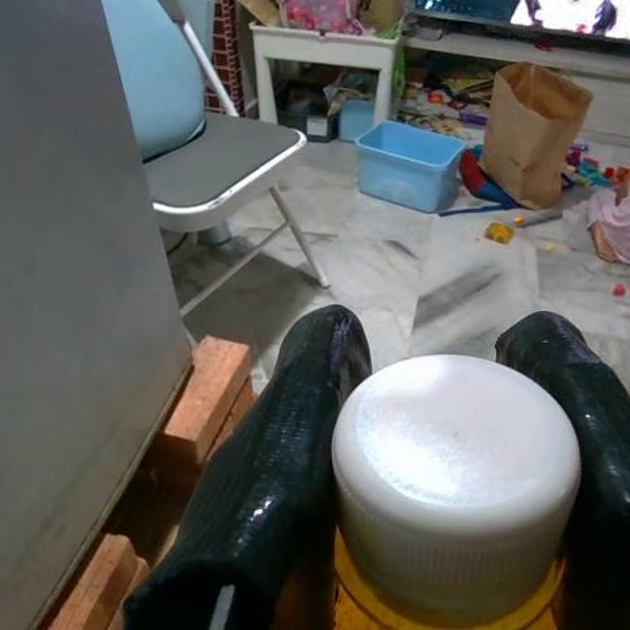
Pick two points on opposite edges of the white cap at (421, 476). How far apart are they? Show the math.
Real span ≈ 2.8 cm
Endpoints: (332, 450), (567, 521)
Span in pixels = √((567 − 332)² + (521 − 450)²) = 245 px
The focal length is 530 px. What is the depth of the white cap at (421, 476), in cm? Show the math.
Depth = focal length × real span ÷ span in pixels = 530 × 2.8 ÷ 245 = 6.1 cm
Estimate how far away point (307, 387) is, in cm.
6.7
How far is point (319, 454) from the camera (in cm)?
6.0
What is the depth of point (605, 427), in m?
0.062
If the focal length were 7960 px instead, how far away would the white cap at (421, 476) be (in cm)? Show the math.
Depth = focal length × real span ÷ span in pixels = 7960 × 2.8 ÷ 245 = 91.0 cm
